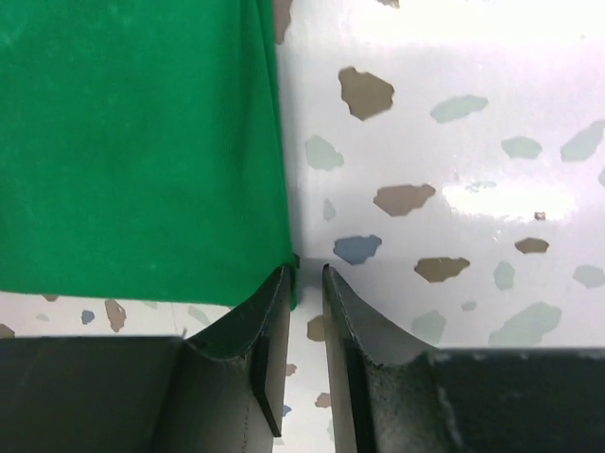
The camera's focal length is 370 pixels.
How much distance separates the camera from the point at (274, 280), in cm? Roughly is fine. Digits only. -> 12
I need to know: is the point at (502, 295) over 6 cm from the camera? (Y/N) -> Y
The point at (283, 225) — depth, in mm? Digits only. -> 140
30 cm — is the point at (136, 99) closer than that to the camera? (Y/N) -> Y
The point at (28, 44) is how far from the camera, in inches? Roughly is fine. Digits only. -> 5
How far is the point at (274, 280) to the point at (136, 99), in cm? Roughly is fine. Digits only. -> 8
